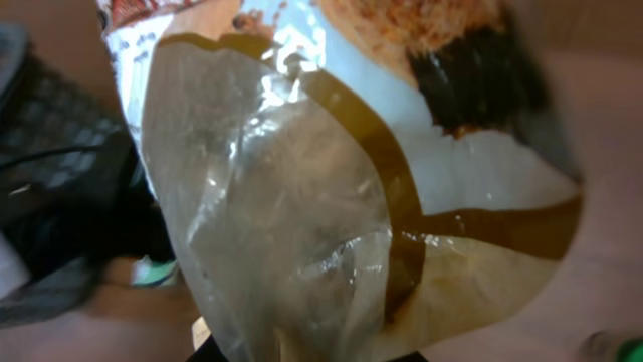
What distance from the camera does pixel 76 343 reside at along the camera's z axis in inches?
22.50

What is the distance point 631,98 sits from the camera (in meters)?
0.390

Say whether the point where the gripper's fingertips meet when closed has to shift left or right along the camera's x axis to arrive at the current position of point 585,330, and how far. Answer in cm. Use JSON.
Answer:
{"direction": "right", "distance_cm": 27.7}

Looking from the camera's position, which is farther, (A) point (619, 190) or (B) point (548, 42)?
(B) point (548, 42)

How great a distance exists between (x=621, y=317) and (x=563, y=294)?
0.049 m

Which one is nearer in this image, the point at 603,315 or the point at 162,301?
the point at 603,315

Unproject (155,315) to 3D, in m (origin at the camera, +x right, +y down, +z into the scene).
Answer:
(-0.268, 0.223, 0.531)

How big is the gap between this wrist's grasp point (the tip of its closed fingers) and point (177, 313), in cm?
51.0

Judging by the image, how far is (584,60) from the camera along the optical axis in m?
0.422

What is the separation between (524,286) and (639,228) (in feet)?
0.436

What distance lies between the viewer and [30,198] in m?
0.257

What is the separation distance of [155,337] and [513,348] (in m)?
0.507

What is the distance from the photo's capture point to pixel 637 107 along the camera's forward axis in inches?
15.13

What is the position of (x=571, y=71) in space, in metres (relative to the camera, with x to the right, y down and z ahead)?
(0.331, -0.141, 0.423)

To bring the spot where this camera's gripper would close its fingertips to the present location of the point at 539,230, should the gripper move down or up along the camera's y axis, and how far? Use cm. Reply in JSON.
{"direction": "down", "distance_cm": 2.4}

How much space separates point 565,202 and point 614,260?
7.3 centimetres

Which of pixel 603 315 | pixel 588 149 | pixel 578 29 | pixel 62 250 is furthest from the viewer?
pixel 578 29

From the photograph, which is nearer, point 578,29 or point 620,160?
point 620,160

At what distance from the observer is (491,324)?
363mm

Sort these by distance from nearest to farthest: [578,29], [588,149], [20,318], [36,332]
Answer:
1. [588,149]
2. [578,29]
3. [20,318]
4. [36,332]

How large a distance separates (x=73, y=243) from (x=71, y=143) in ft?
0.898

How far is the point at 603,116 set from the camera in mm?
394

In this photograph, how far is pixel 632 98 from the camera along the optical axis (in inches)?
15.32

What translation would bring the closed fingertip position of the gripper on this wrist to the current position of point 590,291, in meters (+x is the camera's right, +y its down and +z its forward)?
(0.290, 0.084, 0.249)

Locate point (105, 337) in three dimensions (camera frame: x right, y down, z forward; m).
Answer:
(-0.365, 0.270, 0.553)

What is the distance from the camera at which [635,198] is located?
356 mm

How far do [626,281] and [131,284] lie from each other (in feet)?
2.286
